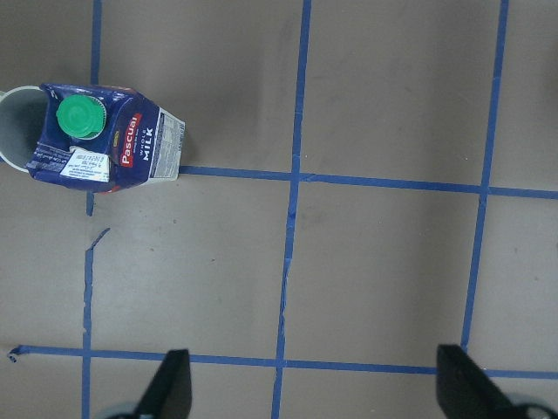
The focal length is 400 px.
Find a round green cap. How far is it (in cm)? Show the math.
Location: (80, 117)
Endpoints: (57, 116), (105, 116)
Apparent span = 105 - 57 = 48 px
Real span ≈ 3.5 cm
Depth = focal length · real span / apparent span = 400 · 3.5 / 48 = 29.2 cm
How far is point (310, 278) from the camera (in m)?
0.513
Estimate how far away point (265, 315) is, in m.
0.516
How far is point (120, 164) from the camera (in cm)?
31.2
